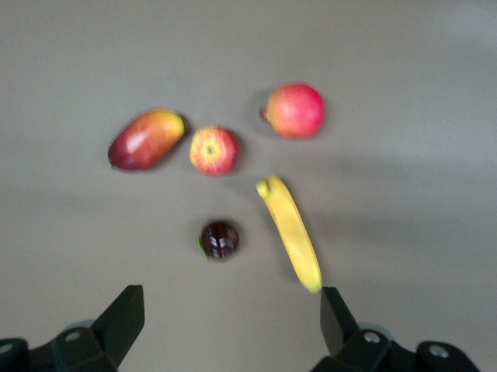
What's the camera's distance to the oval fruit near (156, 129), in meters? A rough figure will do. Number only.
0.42

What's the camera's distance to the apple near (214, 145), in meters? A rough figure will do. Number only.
0.40

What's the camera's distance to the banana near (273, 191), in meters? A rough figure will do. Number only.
0.40

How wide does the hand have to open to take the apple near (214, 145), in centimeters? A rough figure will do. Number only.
6

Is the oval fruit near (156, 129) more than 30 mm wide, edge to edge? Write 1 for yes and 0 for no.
1

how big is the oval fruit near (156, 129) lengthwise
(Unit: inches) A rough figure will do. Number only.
5

